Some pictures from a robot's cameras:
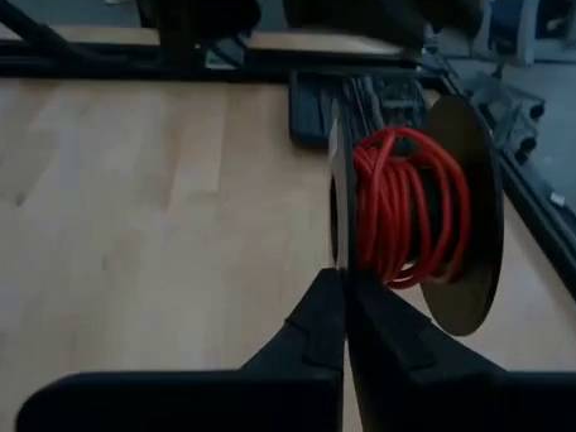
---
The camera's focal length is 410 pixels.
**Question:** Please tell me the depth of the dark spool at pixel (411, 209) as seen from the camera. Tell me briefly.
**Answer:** The distance between the lens and the dark spool at pixel (411, 209) is 11.2 cm.

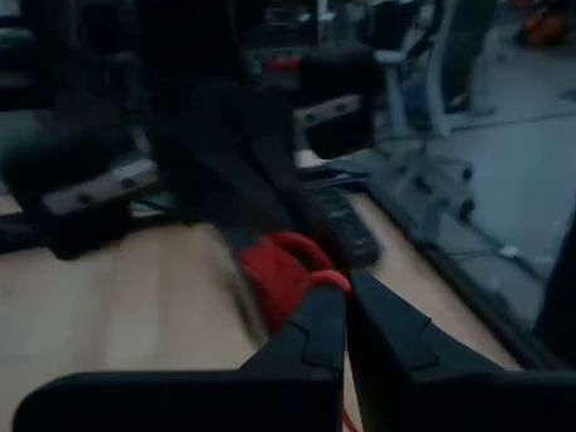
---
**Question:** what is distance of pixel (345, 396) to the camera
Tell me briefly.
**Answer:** The range from the camera to pixel (345, 396) is 32.9 cm.

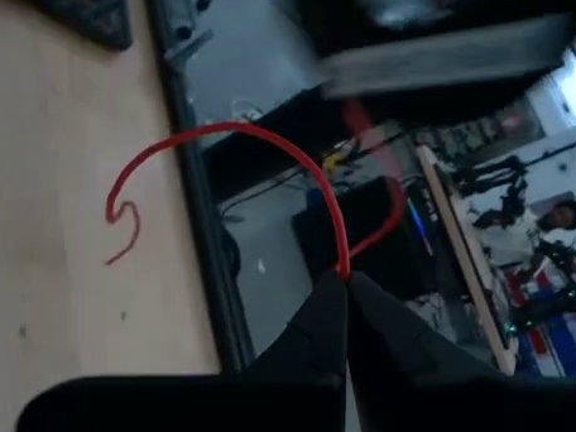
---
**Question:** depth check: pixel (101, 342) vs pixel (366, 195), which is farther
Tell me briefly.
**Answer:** Comparing pixel (101, 342) with pixel (366, 195), the object at greater depth is pixel (366, 195).

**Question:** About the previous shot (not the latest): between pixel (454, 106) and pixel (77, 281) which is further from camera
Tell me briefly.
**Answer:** Between pixel (454, 106) and pixel (77, 281), the object deeper in the scene is pixel (454, 106).

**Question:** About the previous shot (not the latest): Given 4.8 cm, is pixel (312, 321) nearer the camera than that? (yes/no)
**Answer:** no

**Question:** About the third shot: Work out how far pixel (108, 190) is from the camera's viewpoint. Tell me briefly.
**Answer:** Pixel (108, 190) is at a depth of 34.7 cm.

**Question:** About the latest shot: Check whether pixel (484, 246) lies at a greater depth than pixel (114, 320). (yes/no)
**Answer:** yes

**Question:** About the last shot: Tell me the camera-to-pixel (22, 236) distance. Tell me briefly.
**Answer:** In camera coordinates, pixel (22, 236) has a depth of 27.7 cm.

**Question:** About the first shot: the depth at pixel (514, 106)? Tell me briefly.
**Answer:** The camera sees pixel (514, 106) at a depth of 201.6 cm.

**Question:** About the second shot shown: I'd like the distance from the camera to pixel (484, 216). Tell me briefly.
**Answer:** The depth of pixel (484, 216) is 199.3 cm.

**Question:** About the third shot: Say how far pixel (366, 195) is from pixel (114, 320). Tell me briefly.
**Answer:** The Euclidean distance from pixel (366, 195) to pixel (114, 320) measures 172.7 cm.

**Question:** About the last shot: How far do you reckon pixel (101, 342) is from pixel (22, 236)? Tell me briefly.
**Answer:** A string stretched from pixel (101, 342) to pixel (22, 236) would measure 9.0 cm.

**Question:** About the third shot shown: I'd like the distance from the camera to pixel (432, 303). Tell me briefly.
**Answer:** The z-distance from the camera to pixel (432, 303) is 240.4 cm.

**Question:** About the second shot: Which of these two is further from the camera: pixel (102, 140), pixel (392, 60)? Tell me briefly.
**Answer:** Given pixel (102, 140) and pixel (392, 60), the farther one from the lens is pixel (392, 60).

